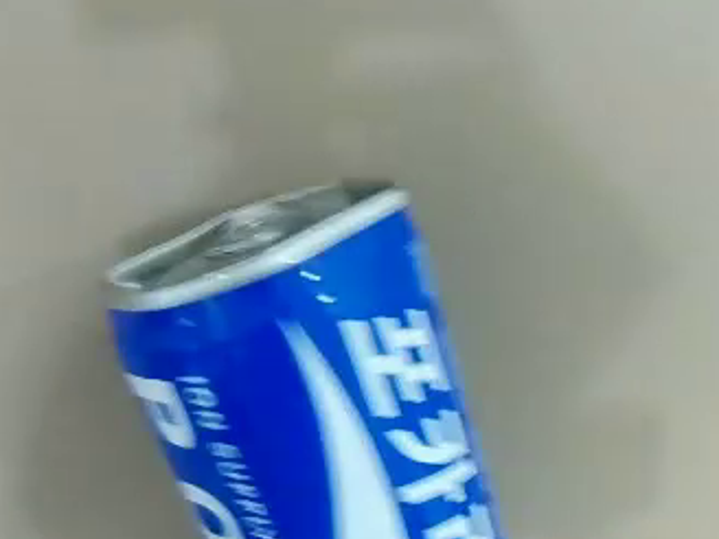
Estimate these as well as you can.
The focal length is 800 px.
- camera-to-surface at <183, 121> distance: 14.8 cm.
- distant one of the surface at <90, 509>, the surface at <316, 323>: The surface at <90, 509>.
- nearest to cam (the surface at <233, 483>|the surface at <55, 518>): The surface at <233, 483>.
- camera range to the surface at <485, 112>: 15.7 cm.
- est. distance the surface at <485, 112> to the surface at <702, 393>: 8.6 cm.
